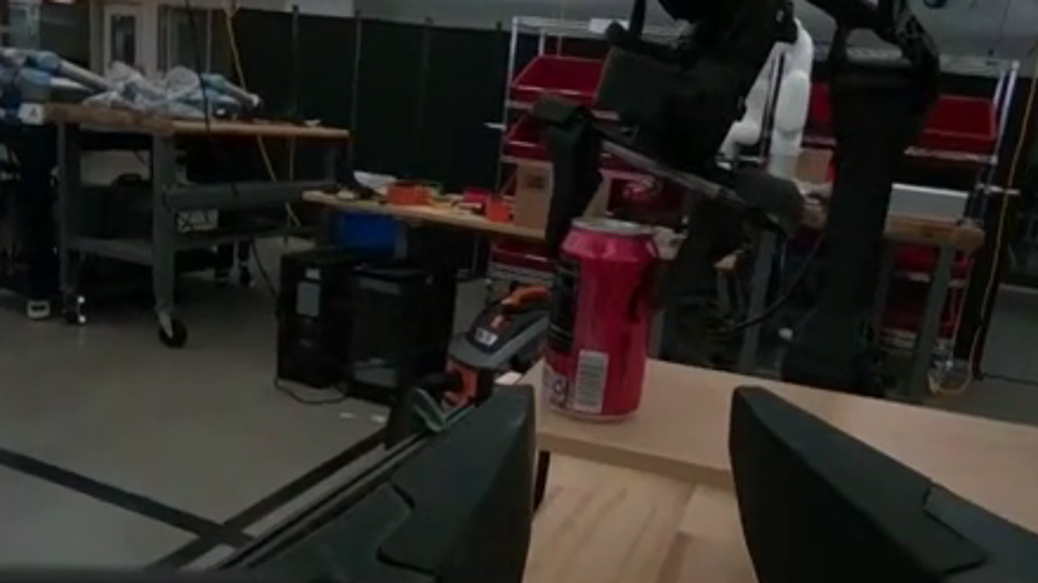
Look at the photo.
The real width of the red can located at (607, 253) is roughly 2.5 inches.
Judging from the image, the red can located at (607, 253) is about 5.0 inches long.
